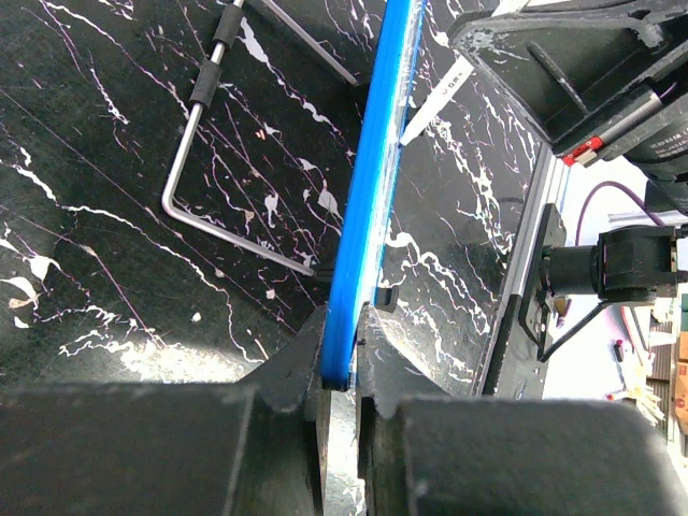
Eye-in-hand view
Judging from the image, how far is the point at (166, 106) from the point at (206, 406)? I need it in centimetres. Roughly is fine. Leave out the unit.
22
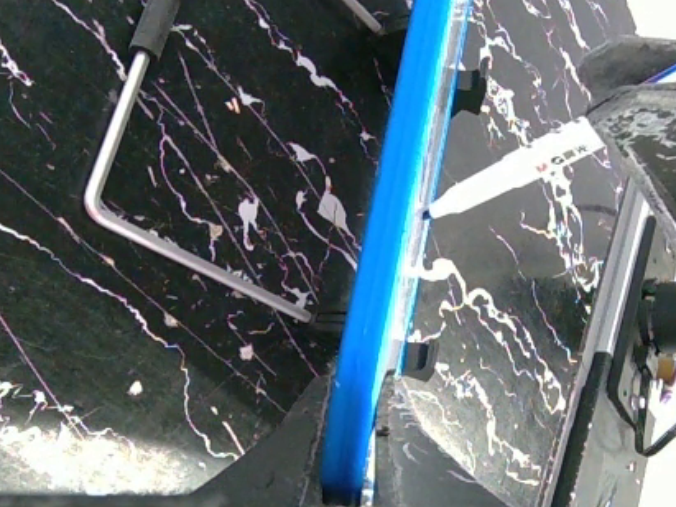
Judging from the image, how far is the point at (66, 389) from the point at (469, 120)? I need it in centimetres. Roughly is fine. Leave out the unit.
28
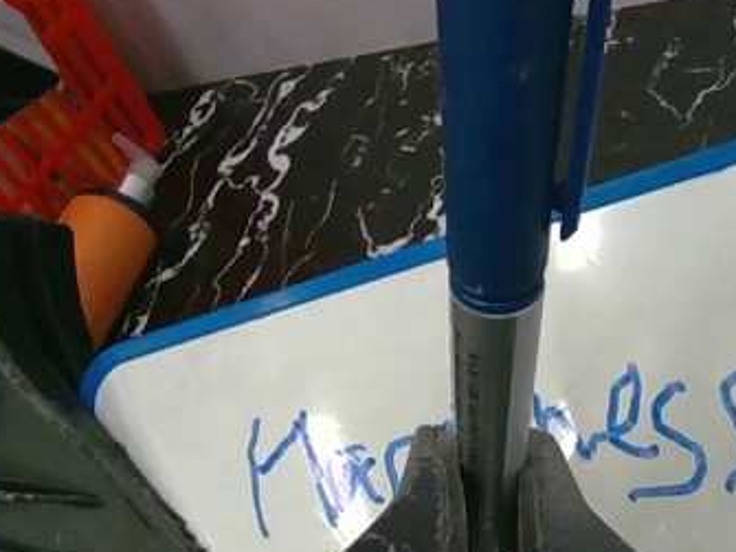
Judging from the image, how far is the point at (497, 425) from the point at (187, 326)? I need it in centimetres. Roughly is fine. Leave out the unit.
16
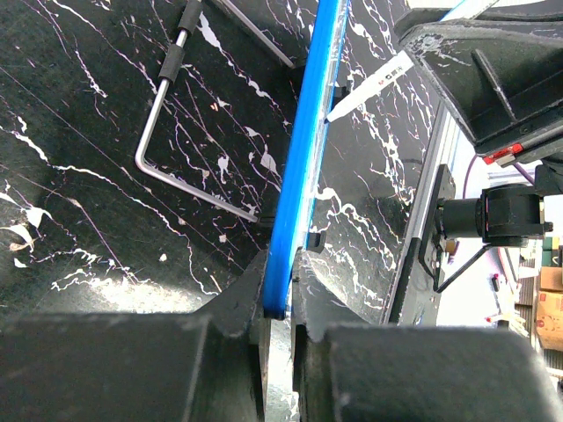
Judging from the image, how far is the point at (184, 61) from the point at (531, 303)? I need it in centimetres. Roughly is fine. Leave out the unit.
434
